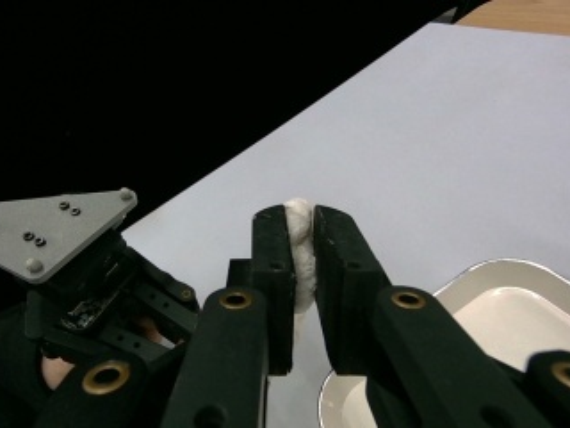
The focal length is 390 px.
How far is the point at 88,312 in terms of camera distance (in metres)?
0.170

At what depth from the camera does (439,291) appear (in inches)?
9.19

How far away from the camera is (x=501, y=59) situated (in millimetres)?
403

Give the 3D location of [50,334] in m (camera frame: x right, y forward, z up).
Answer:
(-0.105, 0.167, -0.054)

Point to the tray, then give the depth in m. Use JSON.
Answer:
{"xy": [513, 275], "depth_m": 0.229}

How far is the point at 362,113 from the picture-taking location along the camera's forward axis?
1.481 ft

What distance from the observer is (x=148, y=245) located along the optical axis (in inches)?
17.95

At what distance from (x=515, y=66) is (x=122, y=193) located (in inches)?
15.45

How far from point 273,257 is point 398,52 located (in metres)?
0.515

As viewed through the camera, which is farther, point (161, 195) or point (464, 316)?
point (161, 195)

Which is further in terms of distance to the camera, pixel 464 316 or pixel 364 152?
pixel 364 152

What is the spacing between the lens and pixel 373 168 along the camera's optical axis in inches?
14.63

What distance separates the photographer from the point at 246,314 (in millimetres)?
66

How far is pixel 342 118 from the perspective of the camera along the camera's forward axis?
46.2 centimetres

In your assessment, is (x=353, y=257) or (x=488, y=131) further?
(x=488, y=131)

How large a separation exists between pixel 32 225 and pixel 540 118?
36.1 centimetres

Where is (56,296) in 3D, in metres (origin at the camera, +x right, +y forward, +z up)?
(-0.097, 0.158, -0.035)

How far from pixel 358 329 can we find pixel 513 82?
0.377m
